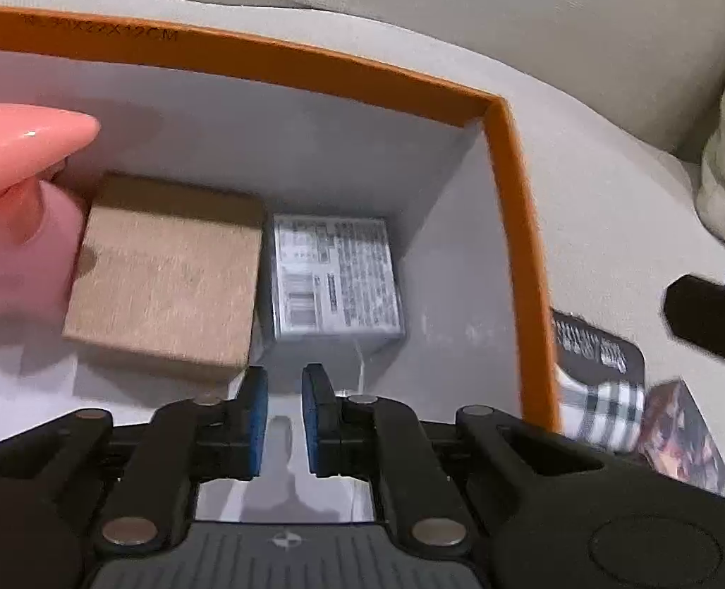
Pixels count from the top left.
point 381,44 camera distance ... 300 mm
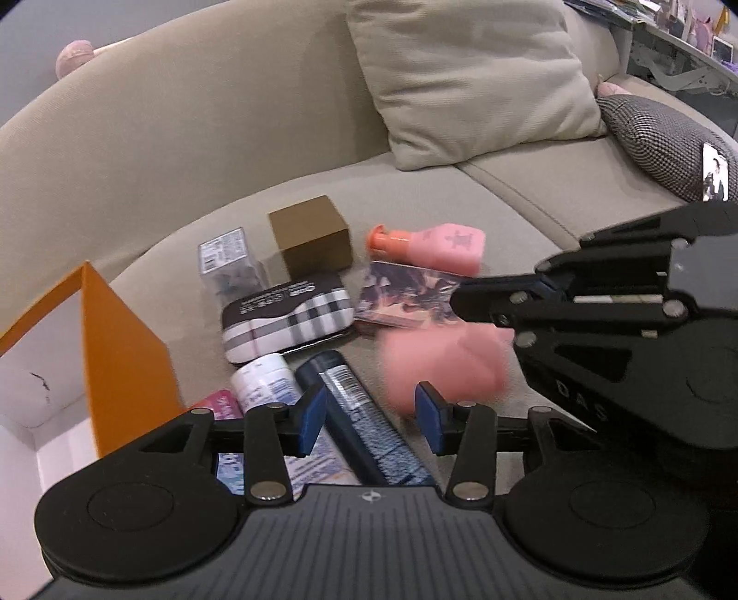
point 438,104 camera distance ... 358 mm
